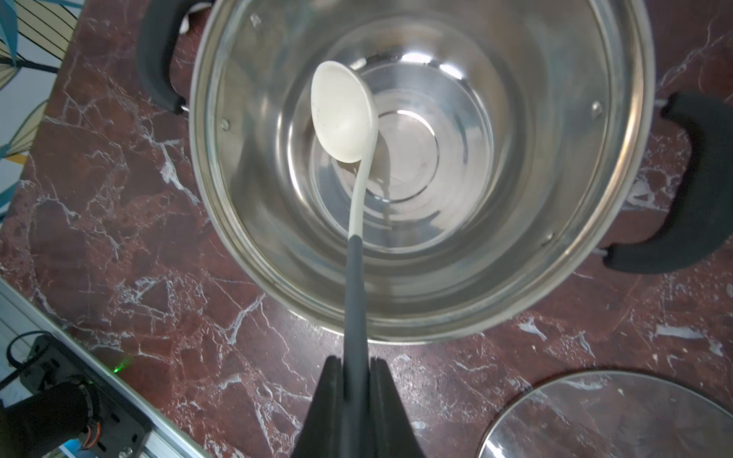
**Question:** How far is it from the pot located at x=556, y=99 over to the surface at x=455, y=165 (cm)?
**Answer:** 10cm

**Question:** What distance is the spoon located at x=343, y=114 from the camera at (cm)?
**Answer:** 22cm

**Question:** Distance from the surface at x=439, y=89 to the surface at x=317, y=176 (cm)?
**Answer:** 15cm

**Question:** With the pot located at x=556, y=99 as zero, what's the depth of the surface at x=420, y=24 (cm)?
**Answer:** 6cm

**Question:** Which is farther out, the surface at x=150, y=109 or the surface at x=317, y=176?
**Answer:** The surface at x=150, y=109

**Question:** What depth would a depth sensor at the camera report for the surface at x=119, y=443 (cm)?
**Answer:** 31cm

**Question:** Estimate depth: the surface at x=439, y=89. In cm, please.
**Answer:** 25cm

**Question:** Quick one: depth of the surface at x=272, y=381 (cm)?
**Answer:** 29cm

